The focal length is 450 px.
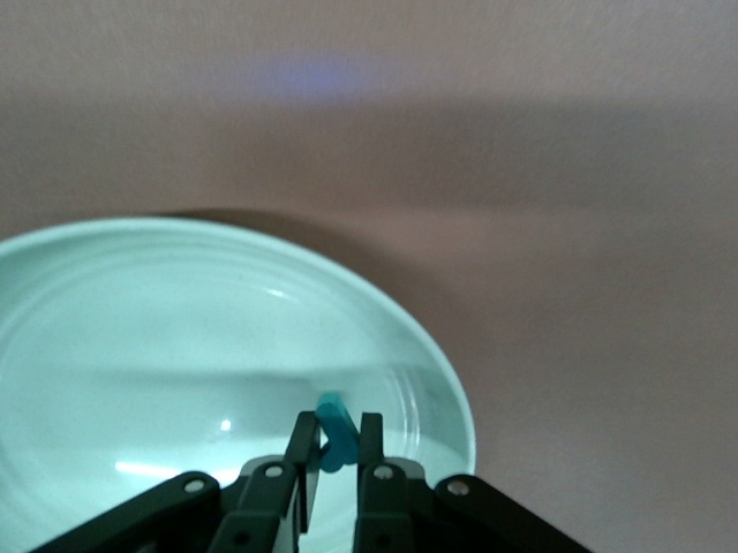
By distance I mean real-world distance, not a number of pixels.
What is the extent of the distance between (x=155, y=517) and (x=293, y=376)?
0.232ft

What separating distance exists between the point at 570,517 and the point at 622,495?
0.027 m

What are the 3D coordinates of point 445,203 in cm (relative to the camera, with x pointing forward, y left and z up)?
(14.5, -2.4, 2.4)

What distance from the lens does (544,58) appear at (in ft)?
0.421

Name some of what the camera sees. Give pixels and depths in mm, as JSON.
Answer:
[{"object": "green plate", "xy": [138, 322], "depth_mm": 150}, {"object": "small teal letter", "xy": [331, 406], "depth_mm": 159}]

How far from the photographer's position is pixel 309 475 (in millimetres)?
136

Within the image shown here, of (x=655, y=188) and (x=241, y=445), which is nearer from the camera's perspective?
(x=655, y=188)

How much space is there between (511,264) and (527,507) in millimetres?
129

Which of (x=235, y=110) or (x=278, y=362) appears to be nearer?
(x=235, y=110)

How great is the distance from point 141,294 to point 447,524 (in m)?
0.115

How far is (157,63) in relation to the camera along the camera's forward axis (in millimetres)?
121

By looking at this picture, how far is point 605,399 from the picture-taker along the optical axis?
0.609 ft

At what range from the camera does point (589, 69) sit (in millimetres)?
130

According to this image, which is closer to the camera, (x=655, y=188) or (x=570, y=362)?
(x=655, y=188)

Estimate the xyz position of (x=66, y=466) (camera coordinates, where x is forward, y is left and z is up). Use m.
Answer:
(0.172, 0.119, -0.073)

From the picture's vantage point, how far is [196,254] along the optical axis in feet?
0.456

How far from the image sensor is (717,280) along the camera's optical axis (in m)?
0.165

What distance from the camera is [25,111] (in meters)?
0.124
